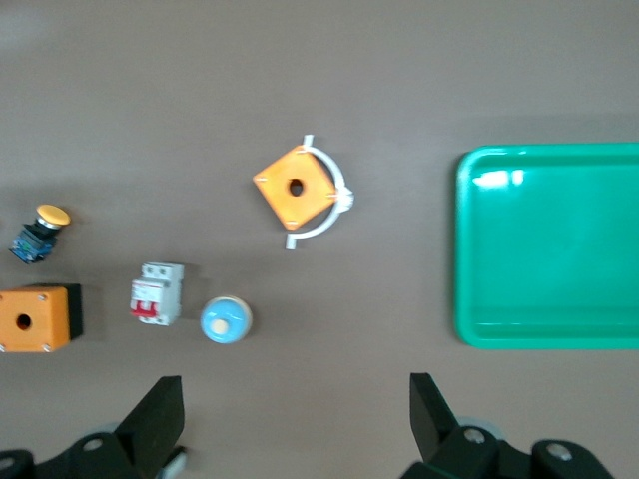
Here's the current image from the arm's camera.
The approach-axis offset between the TCP and the breaker at pixel (x=156, y=291) is thirty-one centimetres.
To grasp the breaker at pixel (x=156, y=291), the jaws have to slide left.
